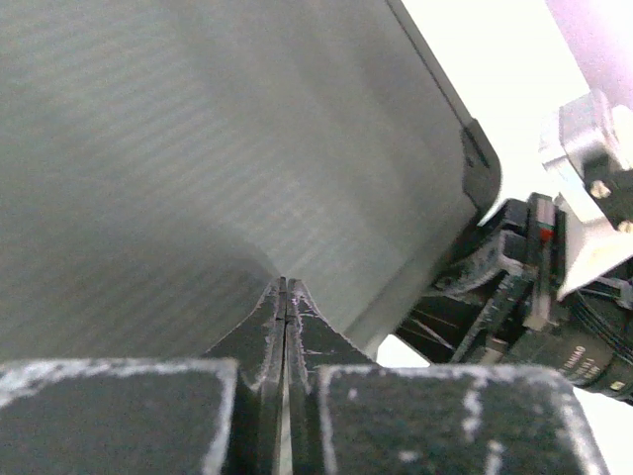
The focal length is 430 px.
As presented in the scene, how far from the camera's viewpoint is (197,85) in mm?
148

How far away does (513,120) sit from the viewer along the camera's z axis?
45.1 centimetres

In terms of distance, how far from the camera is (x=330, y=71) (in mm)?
186

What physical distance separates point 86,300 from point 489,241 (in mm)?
178

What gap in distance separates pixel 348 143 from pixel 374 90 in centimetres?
3.5

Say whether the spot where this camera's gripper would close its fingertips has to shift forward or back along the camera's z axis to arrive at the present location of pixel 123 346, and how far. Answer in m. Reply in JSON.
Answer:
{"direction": "back", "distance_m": 0.030}

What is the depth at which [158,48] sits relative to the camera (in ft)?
0.466

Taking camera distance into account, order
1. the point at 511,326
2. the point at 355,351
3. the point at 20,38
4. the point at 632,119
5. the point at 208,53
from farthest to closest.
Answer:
the point at 511,326, the point at 632,119, the point at 208,53, the point at 20,38, the point at 355,351

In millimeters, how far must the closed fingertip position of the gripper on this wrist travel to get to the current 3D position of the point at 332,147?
66

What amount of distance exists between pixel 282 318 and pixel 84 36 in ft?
0.354

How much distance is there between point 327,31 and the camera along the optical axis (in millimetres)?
189

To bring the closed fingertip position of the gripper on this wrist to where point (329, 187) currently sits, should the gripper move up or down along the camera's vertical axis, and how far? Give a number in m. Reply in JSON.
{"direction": "up", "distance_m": 0.040}

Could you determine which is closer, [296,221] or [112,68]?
[112,68]

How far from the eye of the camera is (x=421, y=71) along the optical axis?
22.3 cm

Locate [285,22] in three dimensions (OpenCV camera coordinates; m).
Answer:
(-0.013, -0.090, 0.176)

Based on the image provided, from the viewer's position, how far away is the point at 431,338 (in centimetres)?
25.3

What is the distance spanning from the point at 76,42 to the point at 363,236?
4.89 inches

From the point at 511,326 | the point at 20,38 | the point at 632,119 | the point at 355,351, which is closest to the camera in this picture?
the point at 355,351

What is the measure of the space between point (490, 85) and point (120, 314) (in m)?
0.433

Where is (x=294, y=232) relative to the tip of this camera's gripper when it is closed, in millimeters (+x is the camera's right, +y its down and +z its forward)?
(2, -21, 12)

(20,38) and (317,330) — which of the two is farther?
(20,38)

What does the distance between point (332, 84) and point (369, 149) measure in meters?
0.032

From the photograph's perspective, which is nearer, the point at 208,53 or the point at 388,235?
the point at 208,53

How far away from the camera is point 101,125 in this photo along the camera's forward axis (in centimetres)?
12.7

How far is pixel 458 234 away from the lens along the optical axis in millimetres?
227

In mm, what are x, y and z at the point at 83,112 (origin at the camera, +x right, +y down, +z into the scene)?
(-71, -38, 125)

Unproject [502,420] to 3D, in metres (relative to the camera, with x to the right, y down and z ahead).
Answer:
(0.014, 0.014, 0.032)
